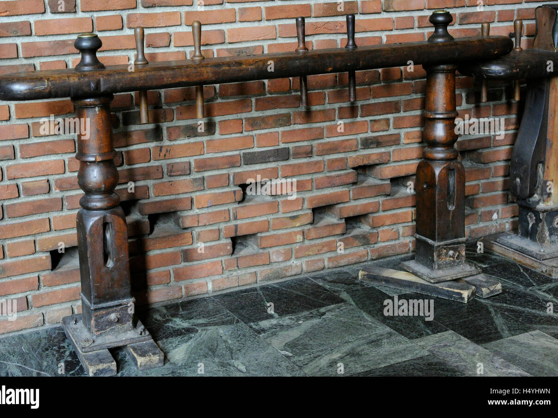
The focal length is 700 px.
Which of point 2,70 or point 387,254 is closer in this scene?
point 2,70

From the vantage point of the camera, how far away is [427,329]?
271 centimetres

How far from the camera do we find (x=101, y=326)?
2.54m

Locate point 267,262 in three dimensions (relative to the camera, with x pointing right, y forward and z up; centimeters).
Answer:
(-5, 321, -24)

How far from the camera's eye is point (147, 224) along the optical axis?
2949mm

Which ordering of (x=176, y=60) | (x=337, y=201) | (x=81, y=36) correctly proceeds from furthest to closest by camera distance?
(x=337, y=201), (x=176, y=60), (x=81, y=36)

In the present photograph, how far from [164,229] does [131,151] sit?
39cm

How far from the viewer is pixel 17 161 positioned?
2.67 m

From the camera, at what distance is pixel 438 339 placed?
2620mm

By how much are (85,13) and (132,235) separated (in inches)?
36.0

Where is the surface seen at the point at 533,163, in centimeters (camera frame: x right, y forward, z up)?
(119, 326, 21)

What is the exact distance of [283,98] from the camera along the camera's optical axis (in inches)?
121

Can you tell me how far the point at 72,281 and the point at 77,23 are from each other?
104 centimetres

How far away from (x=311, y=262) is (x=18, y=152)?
1.40m

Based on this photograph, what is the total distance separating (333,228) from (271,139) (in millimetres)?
550

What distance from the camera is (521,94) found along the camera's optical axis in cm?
371

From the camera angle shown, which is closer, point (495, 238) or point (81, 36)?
point (81, 36)

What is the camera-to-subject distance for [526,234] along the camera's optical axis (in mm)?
3426

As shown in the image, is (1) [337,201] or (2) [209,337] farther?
(1) [337,201]

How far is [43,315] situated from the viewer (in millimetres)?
2824

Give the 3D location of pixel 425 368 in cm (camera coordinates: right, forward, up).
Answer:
(50, 241, -55)

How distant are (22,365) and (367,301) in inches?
55.1

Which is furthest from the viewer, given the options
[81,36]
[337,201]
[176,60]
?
[337,201]
